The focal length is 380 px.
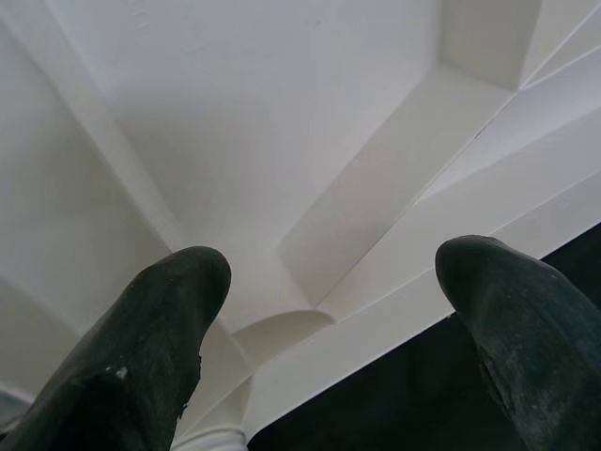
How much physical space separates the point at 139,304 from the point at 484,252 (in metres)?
0.071

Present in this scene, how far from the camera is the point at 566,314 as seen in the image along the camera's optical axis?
0.061 metres

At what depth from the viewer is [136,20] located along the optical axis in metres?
0.095

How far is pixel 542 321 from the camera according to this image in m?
0.063

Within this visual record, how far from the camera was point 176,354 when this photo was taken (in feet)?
0.228

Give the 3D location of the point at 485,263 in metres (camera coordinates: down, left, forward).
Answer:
(0.009, -0.039, 0.080)

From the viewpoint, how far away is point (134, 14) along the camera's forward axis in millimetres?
94

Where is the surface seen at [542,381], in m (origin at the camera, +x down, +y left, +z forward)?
(0.027, -0.040, 0.063)

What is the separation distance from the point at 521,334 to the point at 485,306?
11 millimetres

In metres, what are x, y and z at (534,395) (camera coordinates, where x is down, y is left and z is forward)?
(0.030, -0.040, 0.065)

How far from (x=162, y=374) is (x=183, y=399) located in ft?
0.041

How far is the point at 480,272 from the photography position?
0.266ft

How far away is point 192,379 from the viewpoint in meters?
0.079

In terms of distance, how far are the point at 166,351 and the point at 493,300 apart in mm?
63

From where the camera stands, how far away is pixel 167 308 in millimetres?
69

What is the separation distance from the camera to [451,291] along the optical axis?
0.302 feet

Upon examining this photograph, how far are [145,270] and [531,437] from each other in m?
0.077

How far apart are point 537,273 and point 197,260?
2.76 inches
